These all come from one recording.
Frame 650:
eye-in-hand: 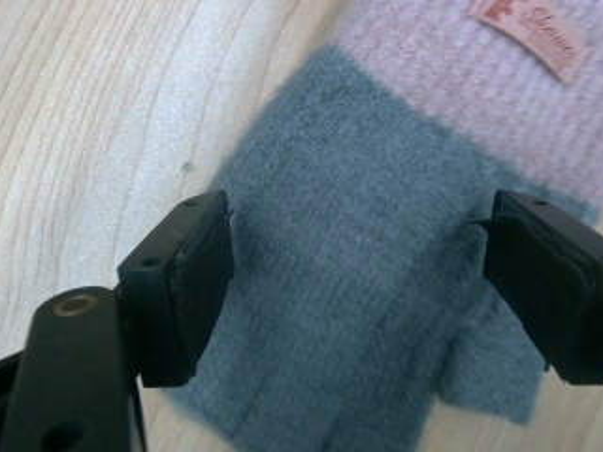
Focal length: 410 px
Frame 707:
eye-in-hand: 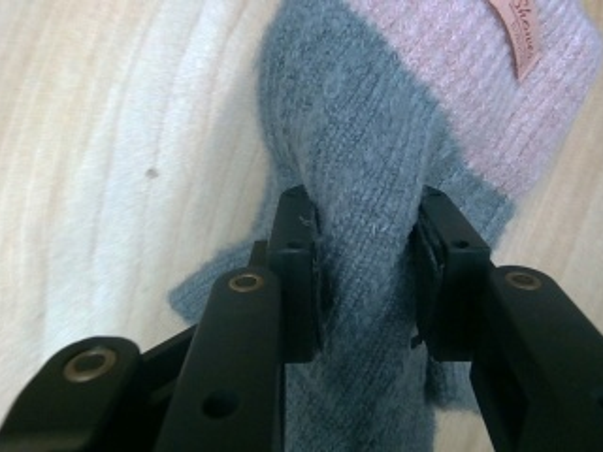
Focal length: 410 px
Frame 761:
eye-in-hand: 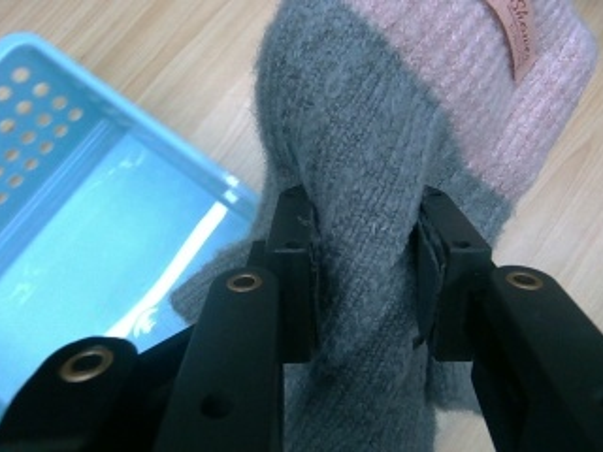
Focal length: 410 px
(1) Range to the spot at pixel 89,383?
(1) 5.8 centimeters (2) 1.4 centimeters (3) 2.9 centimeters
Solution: 1
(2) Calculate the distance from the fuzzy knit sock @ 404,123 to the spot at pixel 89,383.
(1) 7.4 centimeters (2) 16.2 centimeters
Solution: 1
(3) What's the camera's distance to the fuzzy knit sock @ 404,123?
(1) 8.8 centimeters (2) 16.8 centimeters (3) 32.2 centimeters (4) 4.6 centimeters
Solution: 1
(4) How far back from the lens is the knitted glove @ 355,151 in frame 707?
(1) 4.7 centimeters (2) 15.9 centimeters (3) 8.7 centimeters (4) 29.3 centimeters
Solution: 3
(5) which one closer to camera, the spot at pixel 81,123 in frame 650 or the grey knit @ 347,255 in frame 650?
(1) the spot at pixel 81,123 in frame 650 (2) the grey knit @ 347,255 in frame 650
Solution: 2
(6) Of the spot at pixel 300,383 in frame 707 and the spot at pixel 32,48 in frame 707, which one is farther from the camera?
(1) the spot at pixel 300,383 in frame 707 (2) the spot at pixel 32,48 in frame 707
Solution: 2
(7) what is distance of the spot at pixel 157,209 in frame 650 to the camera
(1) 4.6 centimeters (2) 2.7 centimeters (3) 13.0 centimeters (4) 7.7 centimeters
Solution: 3
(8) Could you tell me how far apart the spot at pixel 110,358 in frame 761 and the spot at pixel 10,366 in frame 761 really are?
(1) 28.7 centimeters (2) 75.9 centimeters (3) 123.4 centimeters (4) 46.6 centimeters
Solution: 1
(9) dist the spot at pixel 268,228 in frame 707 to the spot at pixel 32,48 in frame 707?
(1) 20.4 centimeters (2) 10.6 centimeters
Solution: 2
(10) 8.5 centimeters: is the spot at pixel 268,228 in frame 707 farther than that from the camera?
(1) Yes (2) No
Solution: 1
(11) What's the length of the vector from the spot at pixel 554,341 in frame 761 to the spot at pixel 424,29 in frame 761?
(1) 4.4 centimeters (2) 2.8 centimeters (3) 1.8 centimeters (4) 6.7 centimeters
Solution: 4
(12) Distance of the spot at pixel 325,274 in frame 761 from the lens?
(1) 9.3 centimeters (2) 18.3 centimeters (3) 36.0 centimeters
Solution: 1
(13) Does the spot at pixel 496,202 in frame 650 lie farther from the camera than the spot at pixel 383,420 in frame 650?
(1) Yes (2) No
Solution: 2
